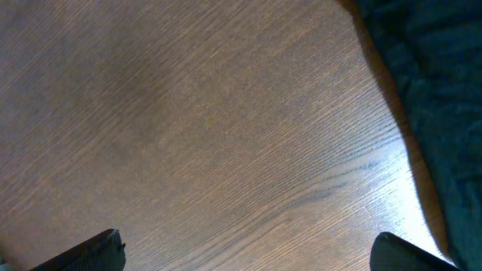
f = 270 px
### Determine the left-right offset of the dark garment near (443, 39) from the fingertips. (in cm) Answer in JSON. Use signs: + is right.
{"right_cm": 15}

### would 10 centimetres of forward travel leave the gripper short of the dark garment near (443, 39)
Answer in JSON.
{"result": true}

